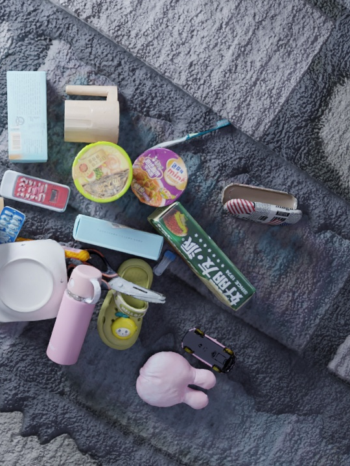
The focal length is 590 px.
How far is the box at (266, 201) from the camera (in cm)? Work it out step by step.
Endpoints: (221, 198), (301, 212)
True size ~ 16.5 cm
Size in pixels = sqrt((301 - 221)**2 + (212 - 198)**2) = 81 px
Depth = focal length * true size / size in pixels = 590 * 16.5 / 81 = 120.2 cm
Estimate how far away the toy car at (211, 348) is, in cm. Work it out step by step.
Endpoints: (184, 335), (233, 367)
True size ~ 12.2 cm
Size in pixels = sqrt((233 - 184)**2 + (367 - 335)**2) = 59 px
Depth = focal length * true size / size in pixels = 590 * 12.2 / 59 = 122.0 cm
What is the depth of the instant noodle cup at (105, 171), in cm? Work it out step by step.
Endpoints: (102, 141), (102, 202)
True size ~ 11.9 cm
Size in pixels = 202 - 141 = 61 px
Depth = focal length * true size / size in pixels = 590 * 11.9 / 61 = 115.1 cm
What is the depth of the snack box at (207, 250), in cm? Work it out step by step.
Endpoints: (160, 208), (245, 304)
True size ~ 25.6 cm
Size in pixels = sqrt((245 - 160)**2 + (304 - 208)**2) = 128 px
Depth = focal length * true size / size in pixels = 590 * 25.6 / 128 = 118.0 cm
